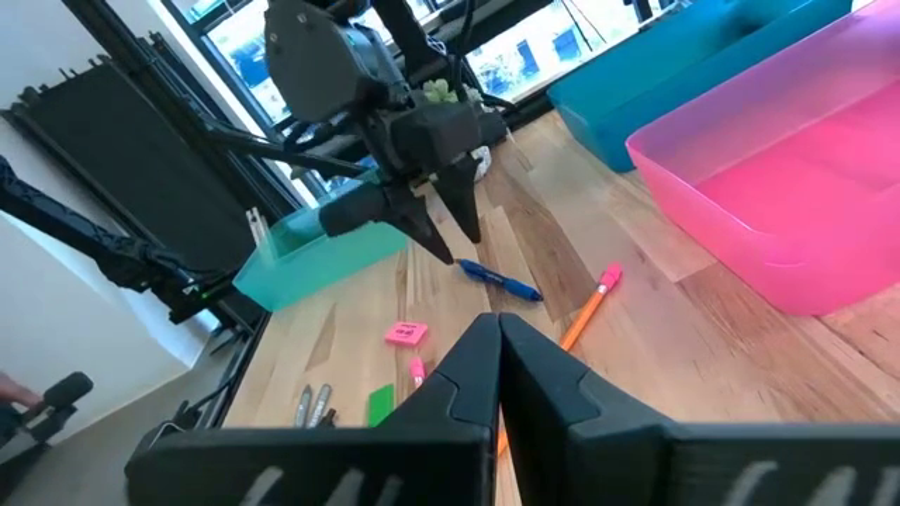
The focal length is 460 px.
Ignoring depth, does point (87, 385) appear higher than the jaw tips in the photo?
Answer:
no
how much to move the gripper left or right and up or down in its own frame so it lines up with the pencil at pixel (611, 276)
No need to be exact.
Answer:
103 mm to the right, then 80 mm down
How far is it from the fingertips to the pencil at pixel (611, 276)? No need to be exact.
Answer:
about 257 mm
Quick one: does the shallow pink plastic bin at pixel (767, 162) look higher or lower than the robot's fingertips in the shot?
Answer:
higher
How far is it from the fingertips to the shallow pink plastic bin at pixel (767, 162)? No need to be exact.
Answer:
about 352 mm
